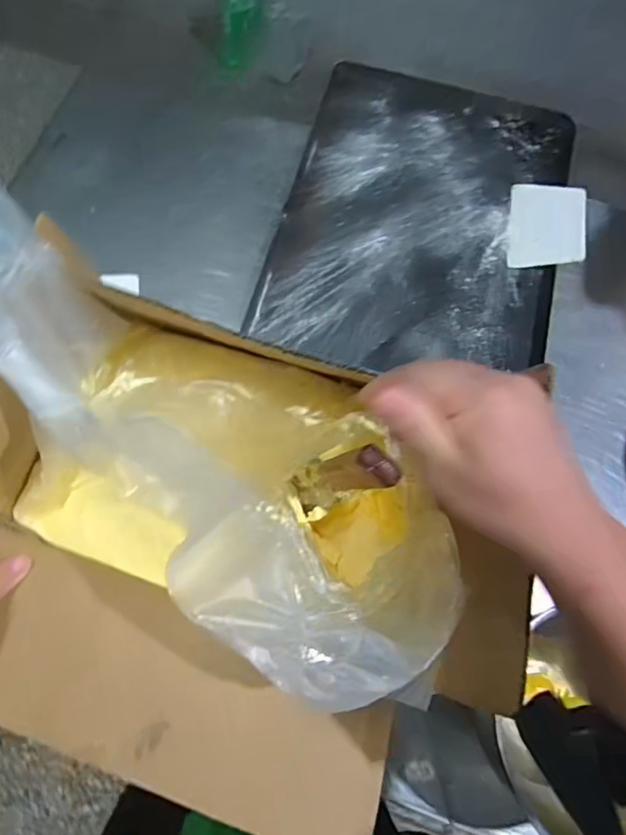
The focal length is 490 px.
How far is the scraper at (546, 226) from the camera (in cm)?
71.2
